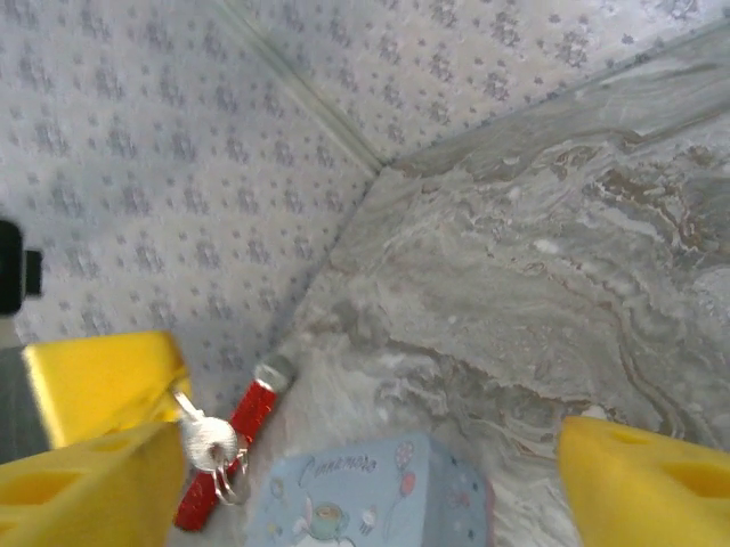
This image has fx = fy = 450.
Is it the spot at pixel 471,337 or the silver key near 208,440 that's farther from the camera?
The spot at pixel 471,337 is further.
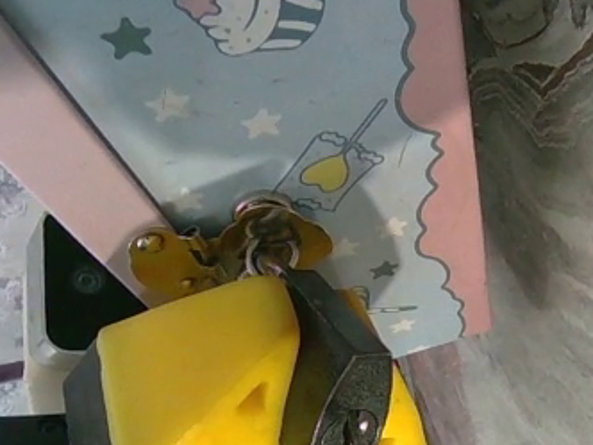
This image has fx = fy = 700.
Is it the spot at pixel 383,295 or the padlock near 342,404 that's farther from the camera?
The spot at pixel 383,295 is further.
